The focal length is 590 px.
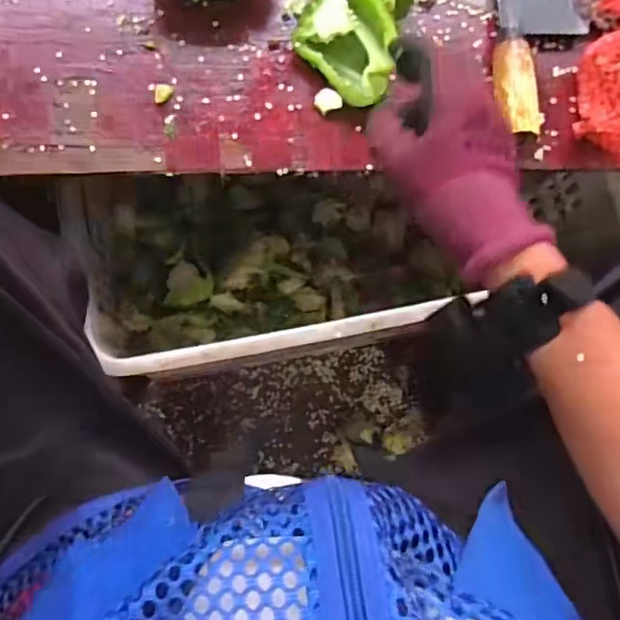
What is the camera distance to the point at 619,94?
19.68 inches

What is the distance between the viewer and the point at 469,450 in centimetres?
47.2

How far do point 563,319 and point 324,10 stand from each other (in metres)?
0.301

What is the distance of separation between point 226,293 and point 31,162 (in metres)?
0.269

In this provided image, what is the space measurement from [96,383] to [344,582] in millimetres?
264

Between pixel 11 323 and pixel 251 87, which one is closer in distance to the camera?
pixel 11 323

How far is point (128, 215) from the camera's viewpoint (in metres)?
0.684

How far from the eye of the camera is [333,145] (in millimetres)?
487

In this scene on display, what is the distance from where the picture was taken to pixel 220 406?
0.805m

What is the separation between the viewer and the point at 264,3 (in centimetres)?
49.8

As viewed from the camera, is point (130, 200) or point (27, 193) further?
point (130, 200)

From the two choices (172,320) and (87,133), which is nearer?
(87,133)

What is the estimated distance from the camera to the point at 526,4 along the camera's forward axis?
0.521m

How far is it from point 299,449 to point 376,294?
0.230 metres

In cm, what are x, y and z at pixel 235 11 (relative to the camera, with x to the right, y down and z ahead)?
(-6.7, -25.6, 49.5)

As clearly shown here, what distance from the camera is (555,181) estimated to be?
0.675 m

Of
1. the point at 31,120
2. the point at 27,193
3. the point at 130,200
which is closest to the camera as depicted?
the point at 31,120

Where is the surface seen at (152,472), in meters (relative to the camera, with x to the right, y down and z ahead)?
(-0.118, 0.117, 0.427)

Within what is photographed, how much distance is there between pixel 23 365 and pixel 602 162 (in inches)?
18.81

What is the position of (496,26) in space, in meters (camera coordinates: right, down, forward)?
(0.154, -0.243, 0.518)

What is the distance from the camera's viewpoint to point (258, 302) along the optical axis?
66.5 centimetres

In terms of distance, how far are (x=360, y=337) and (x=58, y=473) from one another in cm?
51.7

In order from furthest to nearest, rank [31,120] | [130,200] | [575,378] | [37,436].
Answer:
[130,200] > [31,120] > [37,436] > [575,378]
